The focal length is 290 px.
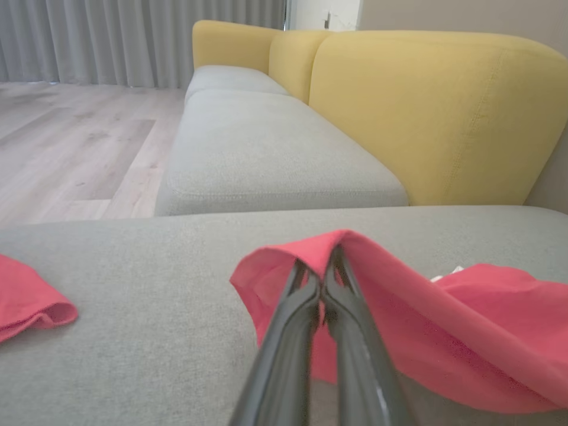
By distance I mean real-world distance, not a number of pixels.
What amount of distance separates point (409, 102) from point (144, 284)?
733 mm

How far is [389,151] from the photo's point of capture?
82.3 centimetres

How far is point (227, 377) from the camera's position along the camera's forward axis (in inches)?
8.40

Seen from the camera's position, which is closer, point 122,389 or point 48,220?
point 122,389

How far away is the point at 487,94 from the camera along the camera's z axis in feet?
1.774

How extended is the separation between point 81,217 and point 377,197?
102.5 cm

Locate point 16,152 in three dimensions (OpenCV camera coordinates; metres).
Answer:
(-1.309, -0.295, 1.535)

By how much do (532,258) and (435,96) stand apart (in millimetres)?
443

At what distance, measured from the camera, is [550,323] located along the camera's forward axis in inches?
7.54

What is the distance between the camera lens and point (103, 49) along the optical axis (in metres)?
3.172

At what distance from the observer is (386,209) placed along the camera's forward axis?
48.2 cm

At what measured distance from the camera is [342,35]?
1.260 meters

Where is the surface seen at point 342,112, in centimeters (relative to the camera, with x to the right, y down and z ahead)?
(23.4, -40.3, 115.1)

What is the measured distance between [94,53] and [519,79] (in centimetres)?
381.5

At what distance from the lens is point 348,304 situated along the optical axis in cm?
7.4

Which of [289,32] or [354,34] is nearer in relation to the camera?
[354,34]

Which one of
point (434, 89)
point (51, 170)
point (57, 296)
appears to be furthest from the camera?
point (51, 170)

